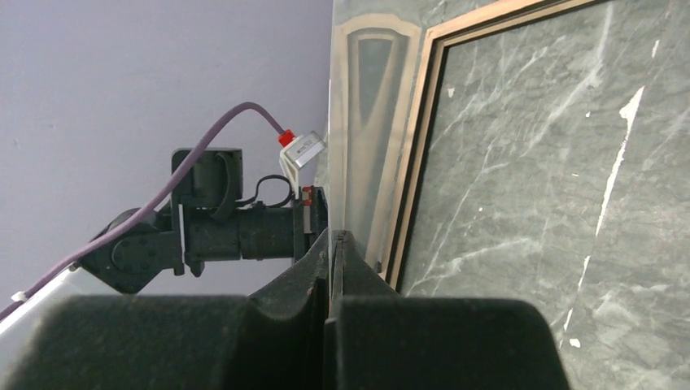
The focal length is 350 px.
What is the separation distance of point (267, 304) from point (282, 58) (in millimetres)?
637

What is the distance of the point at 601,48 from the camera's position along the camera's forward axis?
25.2cm

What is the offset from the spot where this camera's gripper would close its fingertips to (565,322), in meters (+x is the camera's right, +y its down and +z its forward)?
(0.159, 0.074, 0.101)

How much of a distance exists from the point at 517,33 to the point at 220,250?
35.2 centimetres

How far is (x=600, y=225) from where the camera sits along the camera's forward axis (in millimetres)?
238

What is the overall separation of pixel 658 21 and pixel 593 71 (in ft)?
0.139

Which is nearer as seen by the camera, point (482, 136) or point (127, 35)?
point (482, 136)

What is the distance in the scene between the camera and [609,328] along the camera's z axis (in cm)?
22.6

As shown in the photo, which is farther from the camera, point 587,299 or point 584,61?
point 584,61

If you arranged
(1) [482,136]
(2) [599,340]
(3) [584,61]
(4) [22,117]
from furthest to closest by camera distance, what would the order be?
(4) [22,117], (1) [482,136], (3) [584,61], (2) [599,340]

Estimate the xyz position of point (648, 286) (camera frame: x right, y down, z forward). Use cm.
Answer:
(18.0, 5.6, 21.1)

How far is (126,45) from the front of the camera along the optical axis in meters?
0.535

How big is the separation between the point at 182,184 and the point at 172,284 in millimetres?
389

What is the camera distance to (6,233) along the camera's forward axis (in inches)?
20.60

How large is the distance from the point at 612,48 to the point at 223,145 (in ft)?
1.842

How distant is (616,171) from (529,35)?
145mm

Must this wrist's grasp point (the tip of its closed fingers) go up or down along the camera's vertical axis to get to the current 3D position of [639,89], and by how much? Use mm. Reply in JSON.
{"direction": "up", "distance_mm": 86}

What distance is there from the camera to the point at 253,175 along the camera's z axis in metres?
0.662

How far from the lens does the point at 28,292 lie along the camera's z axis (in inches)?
12.35

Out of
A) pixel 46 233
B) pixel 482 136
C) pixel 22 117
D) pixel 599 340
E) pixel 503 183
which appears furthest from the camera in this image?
pixel 46 233

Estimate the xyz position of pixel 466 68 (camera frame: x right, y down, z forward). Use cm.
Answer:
(12.0, -13.0, 36.6)

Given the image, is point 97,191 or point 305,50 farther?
point 305,50

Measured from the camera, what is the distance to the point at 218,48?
591 millimetres

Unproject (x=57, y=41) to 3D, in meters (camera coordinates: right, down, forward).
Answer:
(-0.421, -0.218, 0.500)

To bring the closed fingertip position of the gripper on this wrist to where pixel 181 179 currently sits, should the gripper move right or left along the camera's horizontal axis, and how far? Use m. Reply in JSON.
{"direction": "left", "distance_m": 0.158}

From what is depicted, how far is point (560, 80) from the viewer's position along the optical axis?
0.276 metres

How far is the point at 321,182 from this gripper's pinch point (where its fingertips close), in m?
0.511
